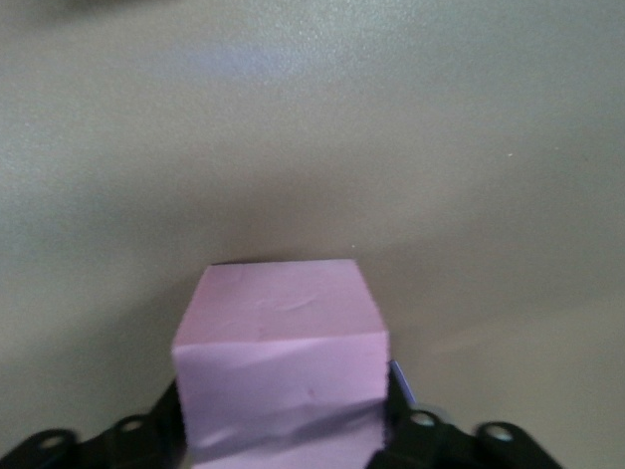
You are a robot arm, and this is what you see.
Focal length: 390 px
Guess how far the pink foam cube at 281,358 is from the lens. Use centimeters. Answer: 10.9 cm.
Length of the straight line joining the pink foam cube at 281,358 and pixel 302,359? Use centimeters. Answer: 0.6 cm.
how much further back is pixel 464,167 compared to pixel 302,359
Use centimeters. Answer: 4.8 cm.
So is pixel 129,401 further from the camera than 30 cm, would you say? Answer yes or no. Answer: No.
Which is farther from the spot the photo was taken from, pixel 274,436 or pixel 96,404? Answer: Pixel 96,404.
